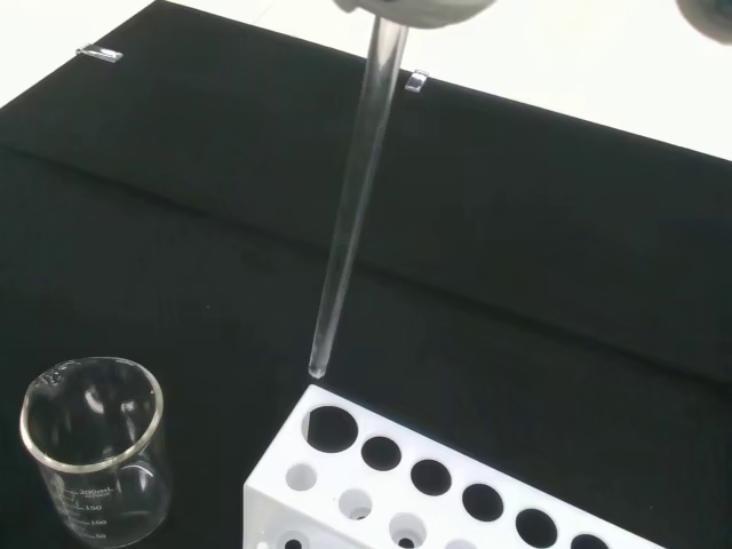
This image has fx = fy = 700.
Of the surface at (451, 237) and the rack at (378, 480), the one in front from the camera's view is the rack at (378, 480).
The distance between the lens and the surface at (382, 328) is 54.8 cm.
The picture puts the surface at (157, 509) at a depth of 40.6 cm.
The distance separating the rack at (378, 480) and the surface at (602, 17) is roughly 88.4 cm.
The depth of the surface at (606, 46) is 96.0 cm.
